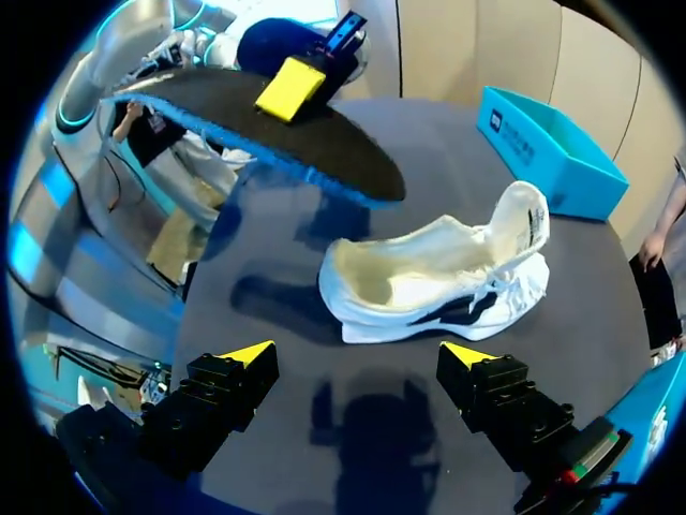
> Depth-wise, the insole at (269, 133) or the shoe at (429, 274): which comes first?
The insole
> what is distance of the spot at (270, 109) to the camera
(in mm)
84mm
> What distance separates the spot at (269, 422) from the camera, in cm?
20.6cm
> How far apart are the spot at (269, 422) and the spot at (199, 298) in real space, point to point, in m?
0.224m
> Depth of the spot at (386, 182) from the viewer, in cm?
11.3cm
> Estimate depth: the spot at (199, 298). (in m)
0.301m
